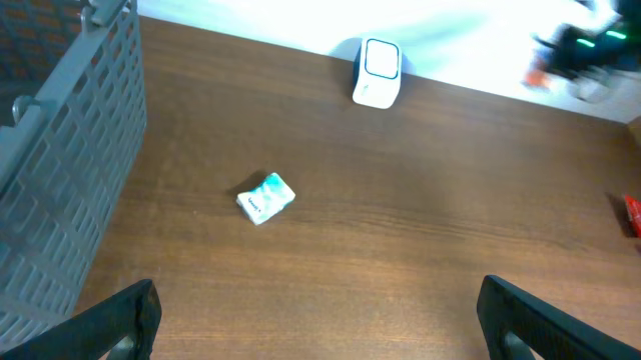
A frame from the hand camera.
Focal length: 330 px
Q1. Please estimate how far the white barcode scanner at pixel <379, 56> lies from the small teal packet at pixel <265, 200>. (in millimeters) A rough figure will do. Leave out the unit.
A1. 390

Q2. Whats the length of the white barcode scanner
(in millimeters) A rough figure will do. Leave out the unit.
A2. 135

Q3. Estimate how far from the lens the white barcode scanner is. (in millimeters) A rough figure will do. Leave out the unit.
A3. 663

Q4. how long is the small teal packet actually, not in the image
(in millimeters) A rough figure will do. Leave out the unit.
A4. 74

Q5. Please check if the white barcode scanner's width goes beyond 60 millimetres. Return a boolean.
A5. true

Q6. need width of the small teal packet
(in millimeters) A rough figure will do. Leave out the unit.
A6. 49

